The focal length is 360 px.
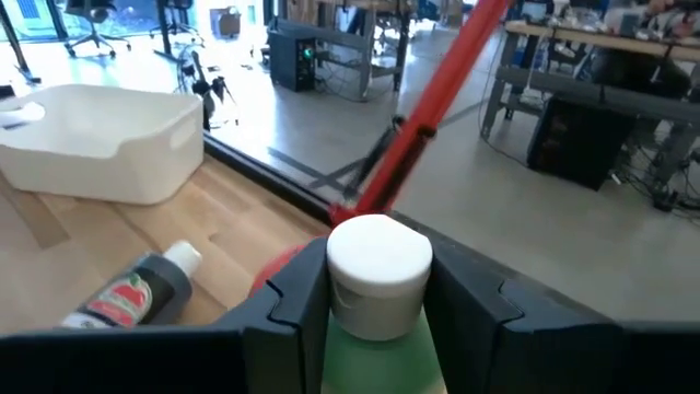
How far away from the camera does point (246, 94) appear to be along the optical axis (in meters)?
3.267

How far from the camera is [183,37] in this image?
4476 millimetres

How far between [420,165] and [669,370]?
2317 mm

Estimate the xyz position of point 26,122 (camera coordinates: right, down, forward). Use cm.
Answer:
(-37.3, -8.3, 40.8)

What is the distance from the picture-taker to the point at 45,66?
3.378 meters

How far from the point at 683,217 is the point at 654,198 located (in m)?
0.161

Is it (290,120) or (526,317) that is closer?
(526,317)

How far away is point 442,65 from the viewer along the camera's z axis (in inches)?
9.29

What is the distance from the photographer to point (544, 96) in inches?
101.93

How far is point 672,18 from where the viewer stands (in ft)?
7.058

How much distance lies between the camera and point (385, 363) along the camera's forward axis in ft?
0.291

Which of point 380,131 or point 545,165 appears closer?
point 545,165

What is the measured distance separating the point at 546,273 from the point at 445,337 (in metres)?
1.721

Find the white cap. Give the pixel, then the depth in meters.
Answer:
[380, 261], 0.086 meters

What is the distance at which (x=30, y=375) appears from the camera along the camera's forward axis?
0.035 meters

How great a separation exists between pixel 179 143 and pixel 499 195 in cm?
198.8

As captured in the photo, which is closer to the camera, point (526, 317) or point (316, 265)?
point (526, 317)

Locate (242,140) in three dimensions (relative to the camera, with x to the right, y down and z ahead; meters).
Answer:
(-0.728, -0.365, 2.446)
